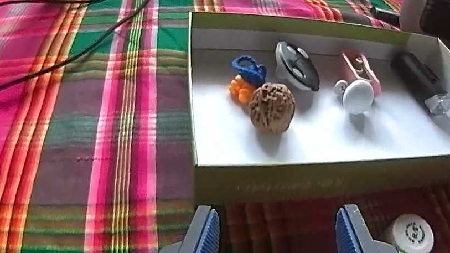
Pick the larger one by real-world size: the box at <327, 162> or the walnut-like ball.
the box
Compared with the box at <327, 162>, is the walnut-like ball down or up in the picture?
up
